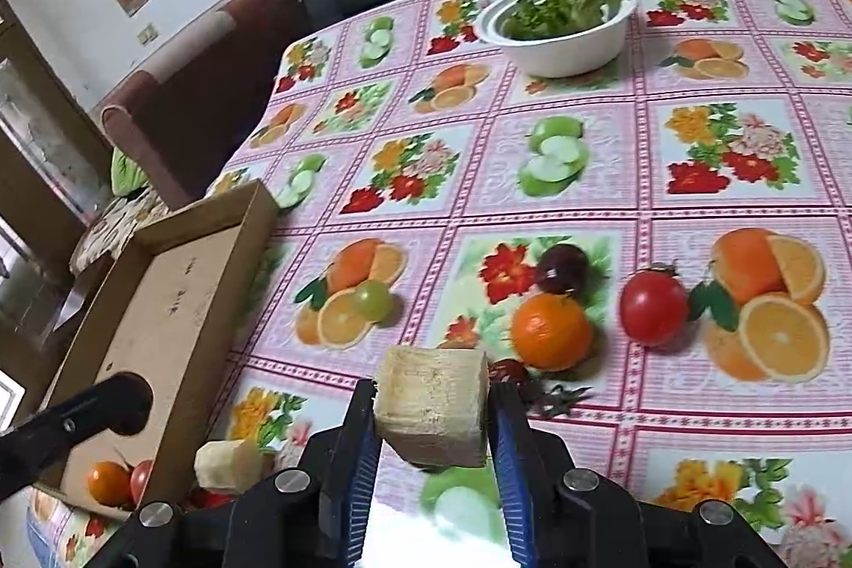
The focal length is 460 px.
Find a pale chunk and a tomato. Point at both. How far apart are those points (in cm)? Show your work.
Pale chunk: pixel (430, 403), depth ≈ 11.1 cm
Tomato: pixel (654, 302), depth ≈ 17.8 cm
Gap across the image ≈ 9.6 cm
Depth gap = 17.8 − 11.1 = 6.7 cm
Total distance = √(gap across the image² + depth gap²) = √(9.6² + 6.7²) = 11.7 cm
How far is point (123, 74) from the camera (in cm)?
227.5
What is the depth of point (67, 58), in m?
2.222
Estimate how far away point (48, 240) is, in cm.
230.7
